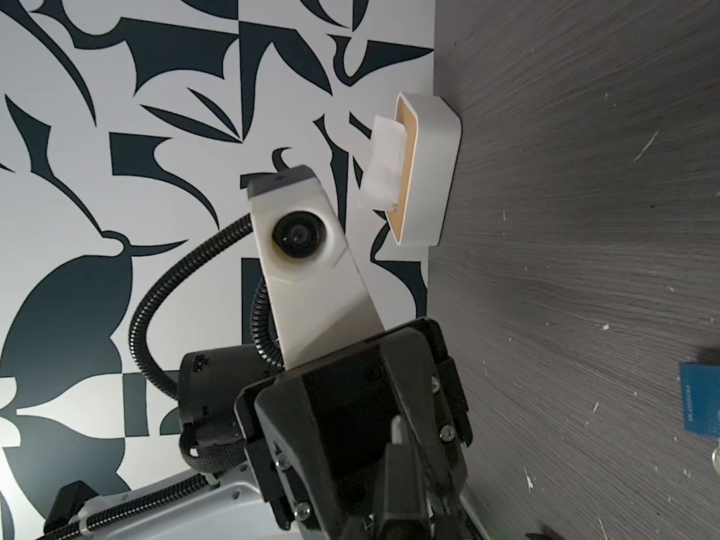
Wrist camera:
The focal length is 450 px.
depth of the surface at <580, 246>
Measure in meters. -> About 0.332 m.
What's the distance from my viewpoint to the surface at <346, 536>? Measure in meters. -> About 0.085 m.
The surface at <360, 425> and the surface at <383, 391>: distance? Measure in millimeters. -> About 17 mm.
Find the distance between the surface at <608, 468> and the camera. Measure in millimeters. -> About 297 mm.
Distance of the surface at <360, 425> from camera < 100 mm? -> No.
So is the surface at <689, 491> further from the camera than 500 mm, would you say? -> No.
